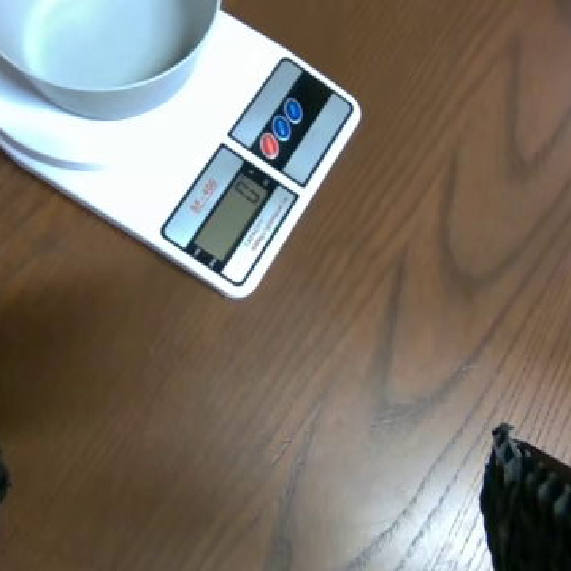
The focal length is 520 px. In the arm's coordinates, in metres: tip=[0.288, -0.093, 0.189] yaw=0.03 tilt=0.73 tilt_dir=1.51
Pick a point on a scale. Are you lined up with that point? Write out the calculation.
Scale: at (200, 173)
Going straight down, the gripper lands at: (214, 440)
Offset right in the picture ≈ -0.014 m
Offset up in the picture ≈ 0.148 m
Picture right, in the arm's axes = (cos(yaw), sin(yaw)) = (cos(0.03), sin(0.03)) = (1.000, 0.030)
Picture up, in the arm's axes = (-sin(yaw), cos(yaw)) = (-0.030, 1.000)
Move = offset right × picture right + offset up × picture up = -0.014 × (1.000, 0.030) + 0.148 × (-0.030, 1.000) = (-0.018, 0.148) m
New position = tip + move = (0.288, -0.093) + (-0.018, 0.148) = (0.270, 0.055) m
Distance to move = √((-0.018)² + 0.148²) = 0.149 m
Lined up (within 0.02 m)? 0.149 ≥ 0.02, so no
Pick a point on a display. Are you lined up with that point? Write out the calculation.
Display: at (232, 216)
Going straight down, the gripper lands at: (214, 440)
Offset right in the picture ≈ 0.006 m
Offset up in the picture ≈ 0.125 m
Picture right, in the arm's axes = (cos(yaw), sin(yaw)) = (cos(0.03), sin(0.03)) = (1.000, 0.030)
Picture up, in the arm's axes = (-sin(yaw), cos(yaw)) = (-0.030, 1.000)
Move = offset right × picture right + offset up × picture up = 0.006 × (1.000, 0.030) + 0.125 × (-0.030, 1.000) = (0.002, 0.125) m
New position = tip + move = (0.288, -0.093) + (0.002, 0.125) = (0.290, 0.032) m
Distance to move = √(0.002² + 0.125²) = 0.125 m
Lined up (within 0.02 m)? 0.125 ≥ 0.02, so no
